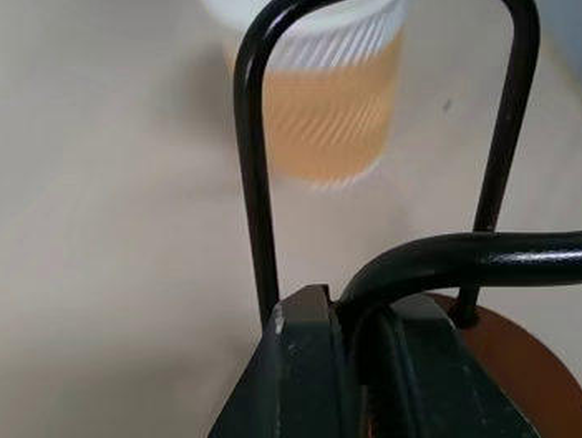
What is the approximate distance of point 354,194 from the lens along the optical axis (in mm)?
268

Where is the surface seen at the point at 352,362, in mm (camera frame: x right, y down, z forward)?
(8, 19, 83)

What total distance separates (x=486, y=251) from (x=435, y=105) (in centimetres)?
23.6

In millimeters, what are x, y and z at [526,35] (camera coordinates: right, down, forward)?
(42, -32, 118)

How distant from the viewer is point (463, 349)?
7.4 cm

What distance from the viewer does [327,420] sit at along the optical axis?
66 millimetres

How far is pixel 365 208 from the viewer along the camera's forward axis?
0.865 feet

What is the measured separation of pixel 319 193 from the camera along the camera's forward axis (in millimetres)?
270

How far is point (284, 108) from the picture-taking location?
0.24 metres

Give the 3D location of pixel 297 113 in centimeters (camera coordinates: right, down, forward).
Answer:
(0.2, -3.9, 24.6)

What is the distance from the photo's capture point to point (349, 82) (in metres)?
0.24

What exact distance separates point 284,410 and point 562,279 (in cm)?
3.2

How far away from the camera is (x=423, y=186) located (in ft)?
0.88

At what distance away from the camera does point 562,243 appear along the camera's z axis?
0.07m
